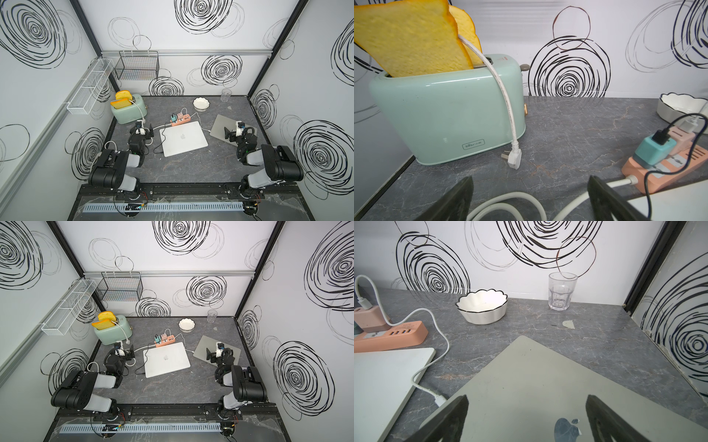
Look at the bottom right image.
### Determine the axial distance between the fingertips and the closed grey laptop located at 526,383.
7.8 cm

